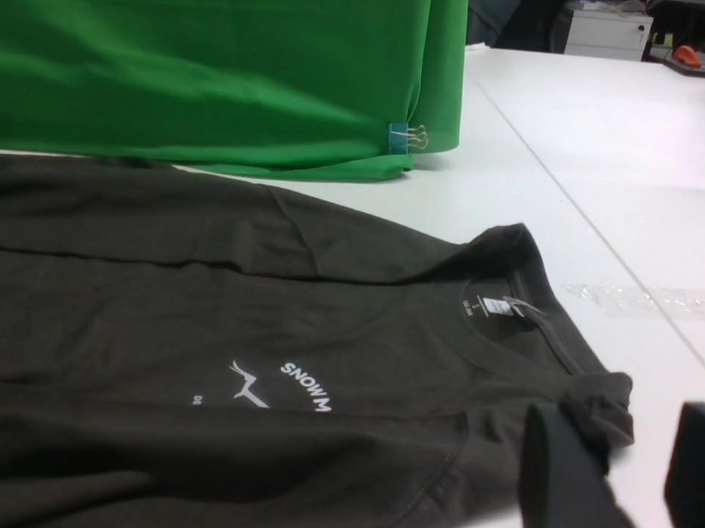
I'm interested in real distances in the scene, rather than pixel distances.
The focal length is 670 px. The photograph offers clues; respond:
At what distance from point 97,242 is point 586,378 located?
361 millimetres

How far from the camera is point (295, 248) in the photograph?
20.76 inches

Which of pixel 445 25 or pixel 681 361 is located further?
pixel 445 25

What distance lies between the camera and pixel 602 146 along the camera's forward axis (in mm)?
844

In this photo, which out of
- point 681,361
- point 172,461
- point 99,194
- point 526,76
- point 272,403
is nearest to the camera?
point 172,461

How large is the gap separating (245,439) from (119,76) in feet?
1.418

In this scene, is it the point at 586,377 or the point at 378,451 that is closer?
the point at 378,451

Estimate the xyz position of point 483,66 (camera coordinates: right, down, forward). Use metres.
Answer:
(0.225, -0.340, 1.153)

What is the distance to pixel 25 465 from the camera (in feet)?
1.032

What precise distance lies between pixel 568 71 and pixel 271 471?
106.2 centimetres

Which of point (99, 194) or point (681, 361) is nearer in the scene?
point (681, 361)

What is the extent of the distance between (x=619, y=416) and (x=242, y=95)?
443mm

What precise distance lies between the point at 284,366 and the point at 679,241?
0.429 metres

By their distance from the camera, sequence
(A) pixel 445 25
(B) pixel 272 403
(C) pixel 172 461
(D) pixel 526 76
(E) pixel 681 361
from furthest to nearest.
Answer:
(D) pixel 526 76 > (A) pixel 445 25 > (E) pixel 681 361 > (B) pixel 272 403 > (C) pixel 172 461

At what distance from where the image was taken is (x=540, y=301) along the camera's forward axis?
49.6 cm

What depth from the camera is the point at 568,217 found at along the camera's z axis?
654mm

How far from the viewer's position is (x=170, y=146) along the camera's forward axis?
66.2 centimetres

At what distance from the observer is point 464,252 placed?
51.5cm

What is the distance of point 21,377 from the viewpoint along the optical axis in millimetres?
373

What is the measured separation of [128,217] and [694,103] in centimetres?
93.3

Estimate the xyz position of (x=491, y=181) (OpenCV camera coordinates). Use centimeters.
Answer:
(14.9, -8.9, 71.3)

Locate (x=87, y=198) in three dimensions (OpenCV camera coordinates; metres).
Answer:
(-0.213, -0.053, 0.549)

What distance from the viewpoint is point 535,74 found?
1138mm
